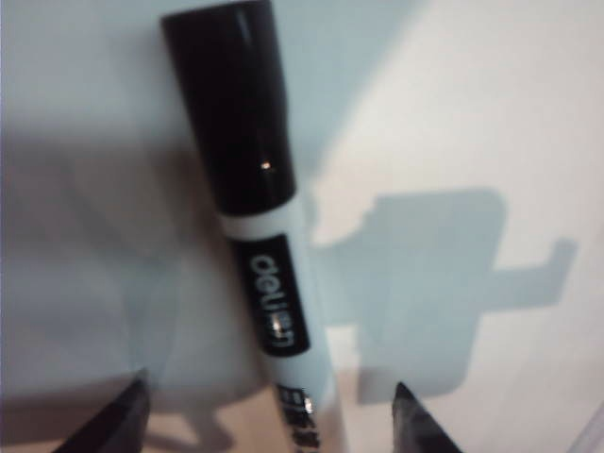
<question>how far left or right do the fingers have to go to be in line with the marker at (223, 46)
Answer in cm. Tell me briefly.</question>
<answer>Approximately 0.3 cm to the left.</answer>
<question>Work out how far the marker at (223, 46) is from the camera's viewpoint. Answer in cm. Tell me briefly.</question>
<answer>The camera is 6.0 cm from the marker at (223, 46).</answer>
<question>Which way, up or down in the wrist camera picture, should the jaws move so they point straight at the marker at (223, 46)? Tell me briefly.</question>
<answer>Go up.</answer>
